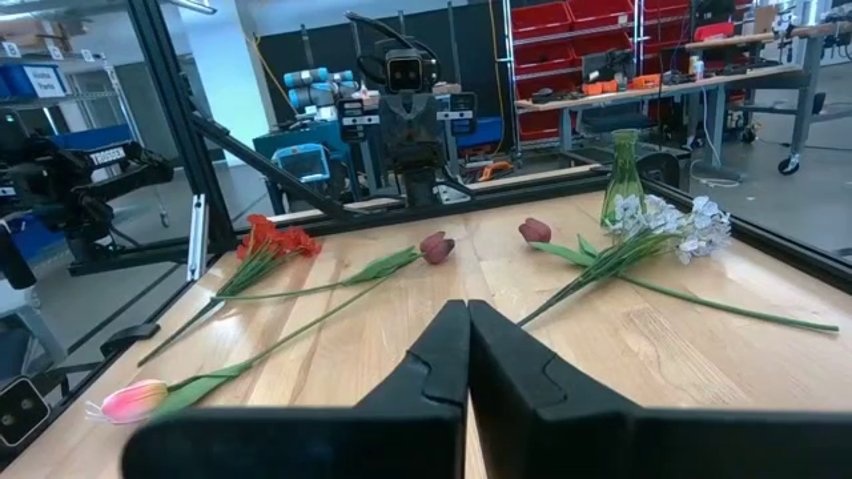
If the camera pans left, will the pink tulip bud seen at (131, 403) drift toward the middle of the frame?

yes

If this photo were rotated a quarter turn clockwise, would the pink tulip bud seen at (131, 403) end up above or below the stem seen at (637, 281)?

above

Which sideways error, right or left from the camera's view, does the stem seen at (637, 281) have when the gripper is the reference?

right

